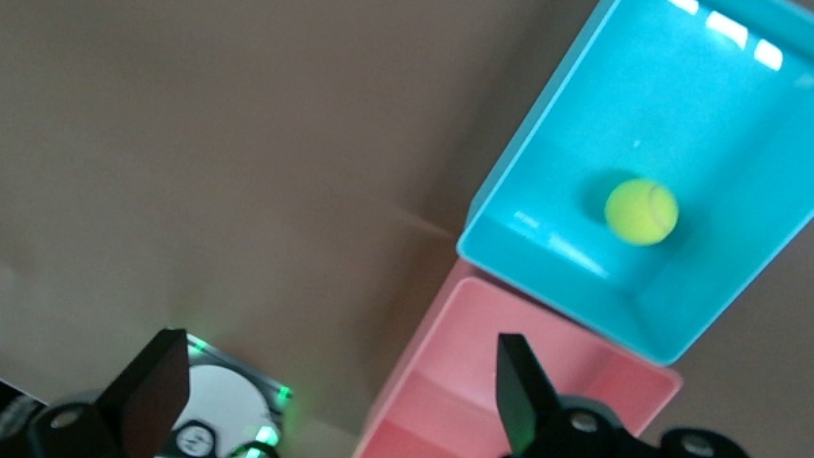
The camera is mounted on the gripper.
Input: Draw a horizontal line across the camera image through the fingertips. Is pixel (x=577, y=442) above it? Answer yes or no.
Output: No.
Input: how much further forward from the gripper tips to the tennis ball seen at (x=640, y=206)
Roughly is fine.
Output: It's 35 centimeters.
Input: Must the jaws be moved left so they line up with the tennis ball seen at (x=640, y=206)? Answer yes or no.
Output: No.
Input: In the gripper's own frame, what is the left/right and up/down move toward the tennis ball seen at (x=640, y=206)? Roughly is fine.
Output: It's 27 centimeters to the right and 3 centimeters down.
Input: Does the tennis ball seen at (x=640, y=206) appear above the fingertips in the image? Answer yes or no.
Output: Yes.
